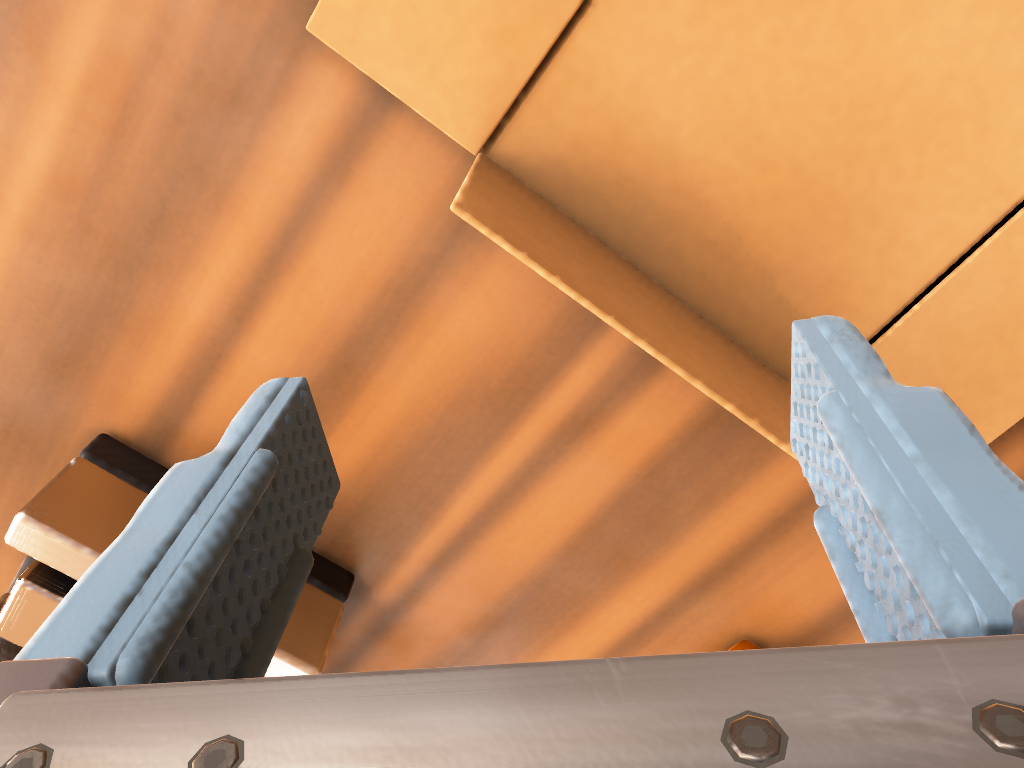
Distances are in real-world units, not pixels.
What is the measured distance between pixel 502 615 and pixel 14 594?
18.8 cm

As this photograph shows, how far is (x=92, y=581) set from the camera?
10.2 centimetres

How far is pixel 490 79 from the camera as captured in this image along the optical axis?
217 millimetres

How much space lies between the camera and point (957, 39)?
0.675ft

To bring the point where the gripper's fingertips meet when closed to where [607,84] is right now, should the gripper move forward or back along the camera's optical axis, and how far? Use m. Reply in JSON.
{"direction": "forward", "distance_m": 0.064}

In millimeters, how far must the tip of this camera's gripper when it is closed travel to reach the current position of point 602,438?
137

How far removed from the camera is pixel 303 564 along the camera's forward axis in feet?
0.449

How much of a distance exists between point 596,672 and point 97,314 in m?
0.271

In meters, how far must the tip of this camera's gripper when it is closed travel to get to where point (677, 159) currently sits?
0.111

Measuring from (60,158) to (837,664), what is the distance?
276 mm

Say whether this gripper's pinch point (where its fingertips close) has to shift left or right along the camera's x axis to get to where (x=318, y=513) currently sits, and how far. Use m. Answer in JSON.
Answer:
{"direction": "left", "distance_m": 0.046}

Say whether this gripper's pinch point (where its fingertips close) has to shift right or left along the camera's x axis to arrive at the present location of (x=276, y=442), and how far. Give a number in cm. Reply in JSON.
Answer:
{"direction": "left", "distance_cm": 5.0}

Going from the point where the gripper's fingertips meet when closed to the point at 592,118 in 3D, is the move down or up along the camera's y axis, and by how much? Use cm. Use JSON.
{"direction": "up", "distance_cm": 8.4}

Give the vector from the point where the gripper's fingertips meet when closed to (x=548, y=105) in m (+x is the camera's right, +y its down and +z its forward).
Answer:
(0.003, -0.087, 0.068)

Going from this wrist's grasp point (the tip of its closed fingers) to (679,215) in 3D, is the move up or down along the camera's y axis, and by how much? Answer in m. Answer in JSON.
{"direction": "up", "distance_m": 0.058}

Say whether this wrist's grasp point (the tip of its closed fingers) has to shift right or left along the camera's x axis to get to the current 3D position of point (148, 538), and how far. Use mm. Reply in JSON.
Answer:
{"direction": "left", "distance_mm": 60}

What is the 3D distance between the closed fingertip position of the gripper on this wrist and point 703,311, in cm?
11.4

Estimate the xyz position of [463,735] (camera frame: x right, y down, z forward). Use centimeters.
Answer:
(-0.4, 2.8, 6.1)

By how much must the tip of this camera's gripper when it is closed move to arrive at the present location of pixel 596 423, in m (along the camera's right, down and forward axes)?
(0.025, 0.010, 0.130)

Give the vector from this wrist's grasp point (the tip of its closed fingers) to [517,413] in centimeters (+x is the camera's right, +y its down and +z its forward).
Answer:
(-0.5, 0.6, 13.1)
